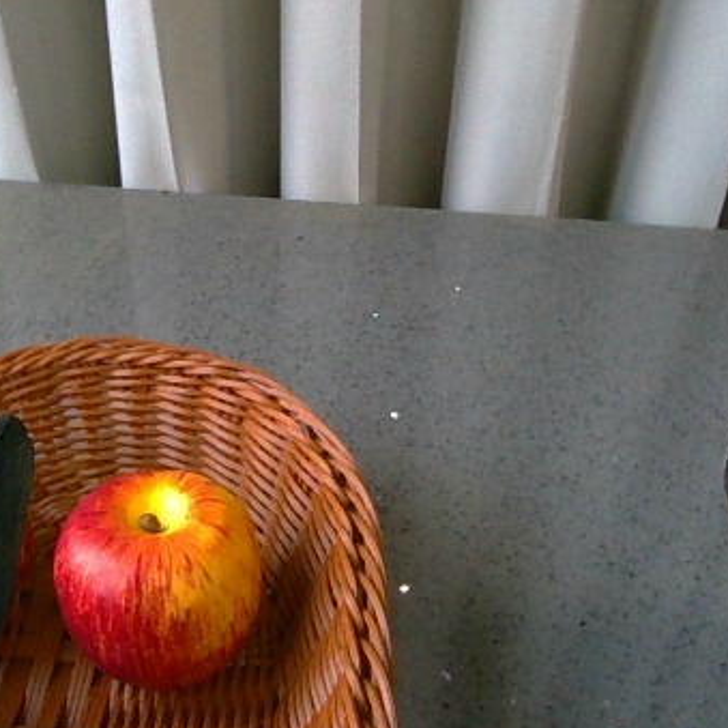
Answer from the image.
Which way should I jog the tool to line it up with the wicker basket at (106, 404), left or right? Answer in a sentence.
I'd say left.
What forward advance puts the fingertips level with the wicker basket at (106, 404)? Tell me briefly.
The wicker basket at (106, 404): 241 millimeters.
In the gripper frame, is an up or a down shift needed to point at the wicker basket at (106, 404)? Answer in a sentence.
You'd move down.
